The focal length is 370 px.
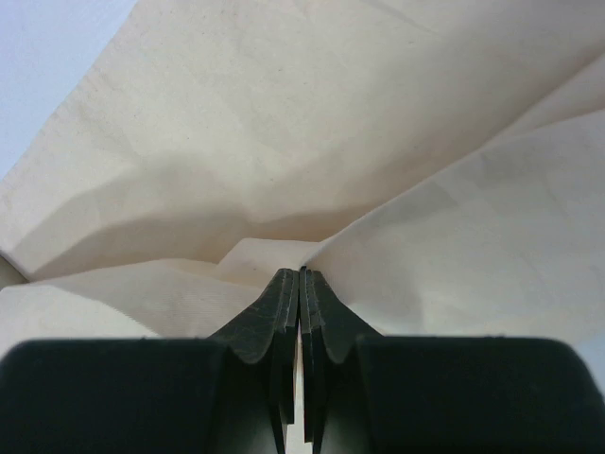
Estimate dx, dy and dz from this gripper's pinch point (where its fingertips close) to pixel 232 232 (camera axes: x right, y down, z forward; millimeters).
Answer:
(-41, -15, 89)

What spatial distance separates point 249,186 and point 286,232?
36 mm

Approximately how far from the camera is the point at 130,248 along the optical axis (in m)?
0.266

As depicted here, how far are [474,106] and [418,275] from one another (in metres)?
0.094

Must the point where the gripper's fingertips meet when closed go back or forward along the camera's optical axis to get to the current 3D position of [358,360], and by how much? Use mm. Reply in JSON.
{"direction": "back", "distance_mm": 115}

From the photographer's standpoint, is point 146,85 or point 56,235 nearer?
point 146,85

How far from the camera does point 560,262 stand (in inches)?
8.07

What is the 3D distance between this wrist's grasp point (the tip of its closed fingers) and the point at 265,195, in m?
0.083

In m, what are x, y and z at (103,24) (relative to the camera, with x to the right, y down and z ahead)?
(-0.106, -0.109, 0.199)

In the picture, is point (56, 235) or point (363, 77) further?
point (56, 235)

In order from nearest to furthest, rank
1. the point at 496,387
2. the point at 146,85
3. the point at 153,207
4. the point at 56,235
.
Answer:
1. the point at 496,387
2. the point at 146,85
3. the point at 153,207
4. the point at 56,235

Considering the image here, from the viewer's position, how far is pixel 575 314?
0.214 m

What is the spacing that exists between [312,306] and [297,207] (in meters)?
0.124

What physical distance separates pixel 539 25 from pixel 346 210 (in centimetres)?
12.1

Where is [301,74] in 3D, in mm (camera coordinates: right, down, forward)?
(0, -76, 186)

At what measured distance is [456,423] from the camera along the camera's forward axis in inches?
1.11

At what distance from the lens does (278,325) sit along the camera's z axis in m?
0.086

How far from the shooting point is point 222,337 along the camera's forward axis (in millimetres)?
79

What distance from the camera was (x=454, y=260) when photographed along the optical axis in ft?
0.694

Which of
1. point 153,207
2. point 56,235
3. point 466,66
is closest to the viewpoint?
point 466,66

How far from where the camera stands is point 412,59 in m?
0.172

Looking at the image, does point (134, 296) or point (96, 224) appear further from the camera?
point (96, 224)

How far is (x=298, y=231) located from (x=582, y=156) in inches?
5.95

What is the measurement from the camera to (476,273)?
213 millimetres

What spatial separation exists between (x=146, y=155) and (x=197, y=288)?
0.292 ft

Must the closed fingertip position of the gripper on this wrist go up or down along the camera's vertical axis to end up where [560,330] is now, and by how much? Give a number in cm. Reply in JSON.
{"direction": "down", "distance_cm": 4.4}

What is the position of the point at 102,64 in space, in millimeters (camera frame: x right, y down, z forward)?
(-111, -90, 206)
